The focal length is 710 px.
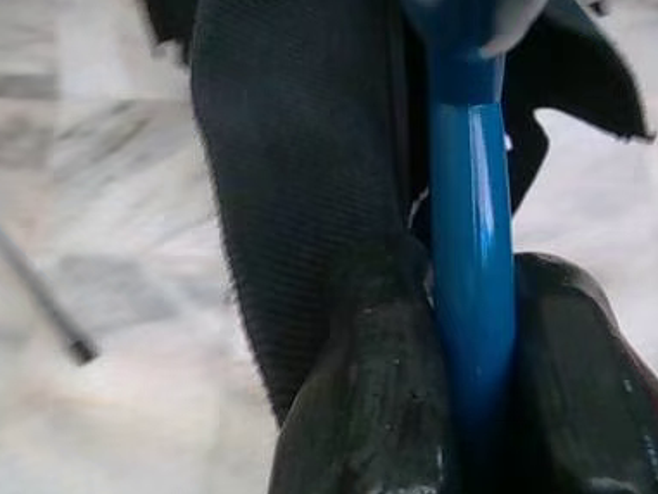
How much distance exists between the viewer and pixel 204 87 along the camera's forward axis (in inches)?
4.29

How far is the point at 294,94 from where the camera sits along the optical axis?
11.2 centimetres

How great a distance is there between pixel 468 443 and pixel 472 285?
1.6 cm

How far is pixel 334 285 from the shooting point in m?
0.09

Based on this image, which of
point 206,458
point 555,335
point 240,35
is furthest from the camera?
point 206,458

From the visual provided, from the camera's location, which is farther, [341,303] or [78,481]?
[78,481]

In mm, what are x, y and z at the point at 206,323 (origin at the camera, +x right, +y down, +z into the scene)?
(-163, 102, 978)

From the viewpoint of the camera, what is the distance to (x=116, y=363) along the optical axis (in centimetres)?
95.8

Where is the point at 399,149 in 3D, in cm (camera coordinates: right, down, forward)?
(1.2, -1.6, 11.4)

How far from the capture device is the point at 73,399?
0.94 meters

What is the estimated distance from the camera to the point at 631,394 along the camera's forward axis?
61 mm

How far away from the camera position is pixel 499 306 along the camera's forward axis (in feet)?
0.24

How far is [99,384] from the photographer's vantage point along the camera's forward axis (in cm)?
94.4

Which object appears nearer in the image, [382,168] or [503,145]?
[503,145]

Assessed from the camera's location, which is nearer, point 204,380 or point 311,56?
point 311,56

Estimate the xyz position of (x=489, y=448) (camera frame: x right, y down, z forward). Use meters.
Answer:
(0.016, 0.020, 0.071)

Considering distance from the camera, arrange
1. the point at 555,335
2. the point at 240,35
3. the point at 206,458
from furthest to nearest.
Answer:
the point at 206,458, the point at 240,35, the point at 555,335

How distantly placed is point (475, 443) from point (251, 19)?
74 mm

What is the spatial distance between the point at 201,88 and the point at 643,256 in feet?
3.27

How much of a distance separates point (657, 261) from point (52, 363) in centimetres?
84.1

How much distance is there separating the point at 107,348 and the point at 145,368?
6.3cm

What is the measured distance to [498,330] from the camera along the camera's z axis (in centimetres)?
7.3
